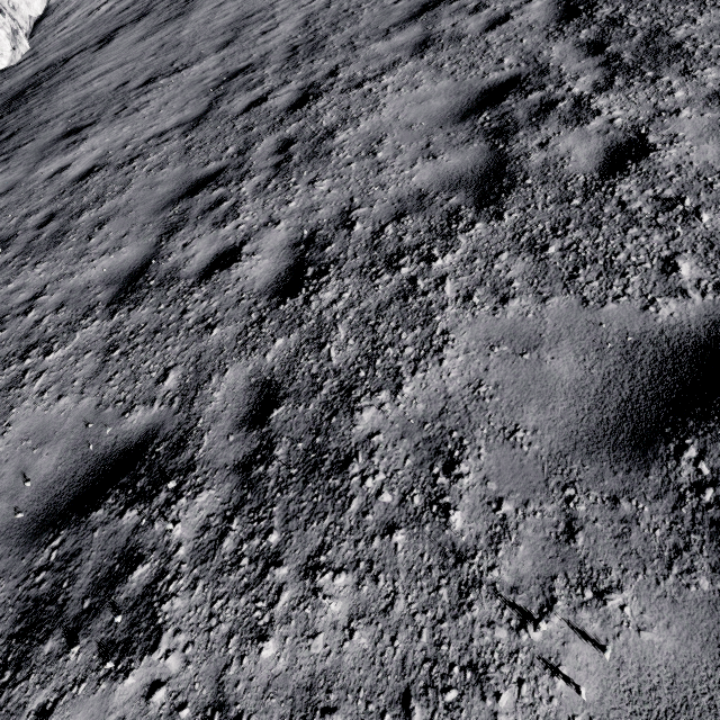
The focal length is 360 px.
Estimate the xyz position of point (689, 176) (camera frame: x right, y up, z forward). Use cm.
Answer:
(273, 153, 299)

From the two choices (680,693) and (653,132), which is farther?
(653,132)

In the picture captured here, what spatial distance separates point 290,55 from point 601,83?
6.01 metres

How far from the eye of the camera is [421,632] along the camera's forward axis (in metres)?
1.82

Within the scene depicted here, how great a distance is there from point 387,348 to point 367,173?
8.27 feet

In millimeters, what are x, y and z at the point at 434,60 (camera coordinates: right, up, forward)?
(1130, 4528, 5438)

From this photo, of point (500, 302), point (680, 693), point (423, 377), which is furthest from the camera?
point (500, 302)

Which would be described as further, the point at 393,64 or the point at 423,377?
the point at 393,64

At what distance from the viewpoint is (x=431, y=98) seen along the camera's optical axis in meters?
4.81

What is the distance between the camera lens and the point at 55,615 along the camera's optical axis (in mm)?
2326

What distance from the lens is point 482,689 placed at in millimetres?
1654

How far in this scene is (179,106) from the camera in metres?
7.25

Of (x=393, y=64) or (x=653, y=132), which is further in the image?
(x=393, y=64)

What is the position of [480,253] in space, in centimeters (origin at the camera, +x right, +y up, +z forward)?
(104, 91, 309)

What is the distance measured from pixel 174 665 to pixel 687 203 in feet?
15.5

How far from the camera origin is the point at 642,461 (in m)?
1.97

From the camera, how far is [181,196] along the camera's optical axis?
5086 millimetres

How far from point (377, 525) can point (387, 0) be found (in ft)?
33.4

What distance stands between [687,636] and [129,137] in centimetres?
970

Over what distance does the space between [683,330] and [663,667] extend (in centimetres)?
186

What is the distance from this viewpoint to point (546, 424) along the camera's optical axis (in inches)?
86.7

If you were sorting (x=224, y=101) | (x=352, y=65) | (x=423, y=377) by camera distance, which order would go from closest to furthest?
(x=423, y=377) → (x=352, y=65) → (x=224, y=101)

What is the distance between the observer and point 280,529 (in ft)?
7.43
